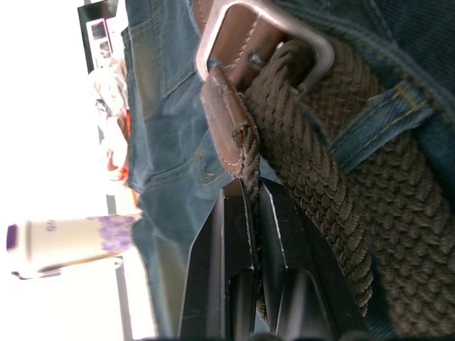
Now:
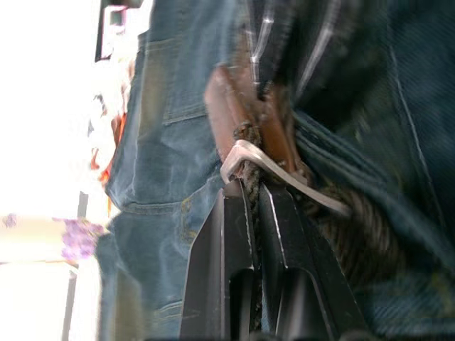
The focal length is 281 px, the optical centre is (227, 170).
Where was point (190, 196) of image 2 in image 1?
[200, 143]
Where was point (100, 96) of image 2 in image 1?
[101, 100]
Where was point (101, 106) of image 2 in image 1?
[104, 109]
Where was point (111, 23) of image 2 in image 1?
[95, 37]
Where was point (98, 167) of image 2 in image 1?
[116, 167]
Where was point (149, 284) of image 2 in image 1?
[185, 241]
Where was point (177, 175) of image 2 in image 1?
[184, 134]
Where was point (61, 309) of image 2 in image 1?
[117, 307]
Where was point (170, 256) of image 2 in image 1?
[196, 206]
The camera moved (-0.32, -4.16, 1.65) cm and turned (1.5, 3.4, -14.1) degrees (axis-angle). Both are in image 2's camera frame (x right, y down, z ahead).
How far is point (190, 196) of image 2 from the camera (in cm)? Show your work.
Same point in image 1: (200, 143)
Lens distortion: small
With the camera's turn undone = (200, 143) rotated by (-1.5, -3.4, 14.1) degrees = (190, 142)
Disparity in y = 142 - 196 = -54 px
Pixels from centre = 142 - 170 = -28 px
Depth = (focal length * move down - pixels from centre * move ahead) / disparity = (281 * (-4.16) - (-28) * 1.65) / (-54) = (-1168.96 - (-46.2)) / (-54) = -1122.76 / (-54) = 20.8 cm
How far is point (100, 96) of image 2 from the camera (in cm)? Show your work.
Same point in image 1: (101, 100)
Lens distortion: small
With the camera's turn undone = (101, 100) rotated by (-1.5, -3.4, 14.1) degrees = (102, 75)
Disparity in y = 75 - 96 = -21 px
Pixels from centre = 75 - 170 = -95 px
Depth = (focal length * move down - pixels from centre * move ahead) / disparity = (281 * (-4.16) - (-95) * 1.65) / (-21) = (-1168.96 - (-156.75)) / (-21) = -1012.21 / (-21) = 48.2 cm
